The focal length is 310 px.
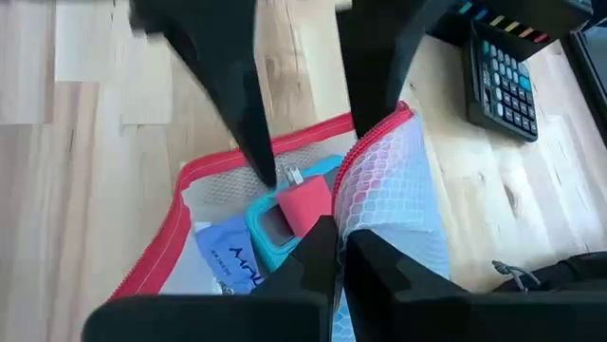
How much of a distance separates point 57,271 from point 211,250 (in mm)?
107

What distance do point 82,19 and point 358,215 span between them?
1.009 feet

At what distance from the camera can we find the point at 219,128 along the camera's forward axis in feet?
0.900

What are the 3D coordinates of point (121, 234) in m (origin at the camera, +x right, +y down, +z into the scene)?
(-0.137, 0.045, 0.227)

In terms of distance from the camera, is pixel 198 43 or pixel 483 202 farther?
pixel 483 202

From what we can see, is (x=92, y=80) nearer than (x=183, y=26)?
No

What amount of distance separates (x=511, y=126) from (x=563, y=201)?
12.4 centimetres

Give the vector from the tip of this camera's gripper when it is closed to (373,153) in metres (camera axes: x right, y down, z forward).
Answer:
(0.013, -0.025, -0.004)

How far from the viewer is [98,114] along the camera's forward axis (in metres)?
0.246

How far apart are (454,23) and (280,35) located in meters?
0.219

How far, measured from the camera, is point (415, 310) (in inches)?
1.93

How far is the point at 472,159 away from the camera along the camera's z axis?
0.359 metres

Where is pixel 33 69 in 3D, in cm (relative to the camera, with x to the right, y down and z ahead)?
(-21.5, -8.2, 24.1)

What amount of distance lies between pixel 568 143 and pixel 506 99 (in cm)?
14.0

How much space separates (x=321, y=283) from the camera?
0.061 m

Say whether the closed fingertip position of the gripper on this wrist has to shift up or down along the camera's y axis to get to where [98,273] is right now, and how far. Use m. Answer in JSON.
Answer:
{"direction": "down", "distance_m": 0.052}

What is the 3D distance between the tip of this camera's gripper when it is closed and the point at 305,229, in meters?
0.123

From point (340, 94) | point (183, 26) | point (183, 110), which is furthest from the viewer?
point (340, 94)

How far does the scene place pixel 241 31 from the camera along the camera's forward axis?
0.090 metres

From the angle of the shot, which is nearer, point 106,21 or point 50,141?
point 50,141

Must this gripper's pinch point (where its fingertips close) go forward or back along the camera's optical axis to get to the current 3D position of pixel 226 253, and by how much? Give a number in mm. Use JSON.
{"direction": "forward", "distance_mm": 104}

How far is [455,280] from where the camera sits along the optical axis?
0.999 feet

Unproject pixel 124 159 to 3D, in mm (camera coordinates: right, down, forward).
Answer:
(-144, -11, 243)

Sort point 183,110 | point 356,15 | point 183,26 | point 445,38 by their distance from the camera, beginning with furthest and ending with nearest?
1. point 445,38
2. point 183,110
3. point 356,15
4. point 183,26

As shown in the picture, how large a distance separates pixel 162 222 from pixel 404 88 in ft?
0.954

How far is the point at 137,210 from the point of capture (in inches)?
9.25

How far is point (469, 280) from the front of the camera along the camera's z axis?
0.310 meters
